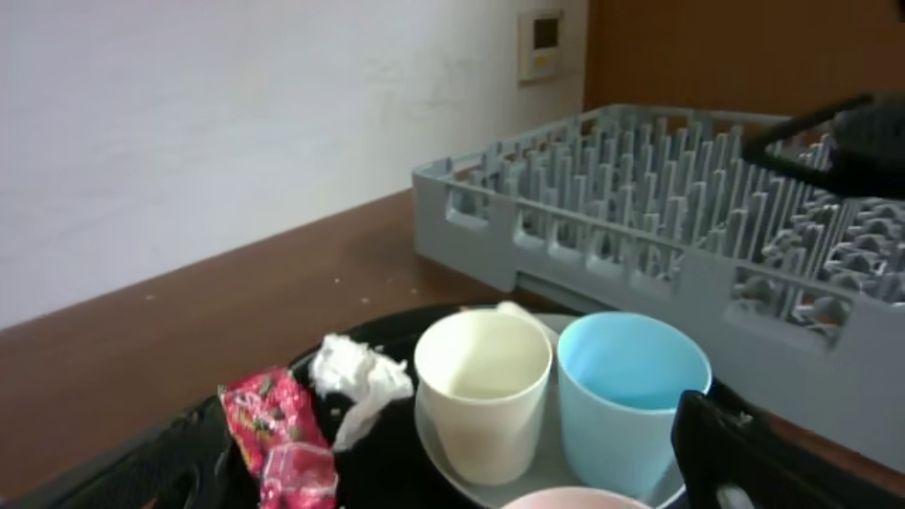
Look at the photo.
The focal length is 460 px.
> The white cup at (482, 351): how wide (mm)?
Around 64 mm, I'd say.
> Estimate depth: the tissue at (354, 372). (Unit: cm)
35.5 cm or so.
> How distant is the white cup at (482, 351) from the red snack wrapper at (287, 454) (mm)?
They're about 144 mm apart.
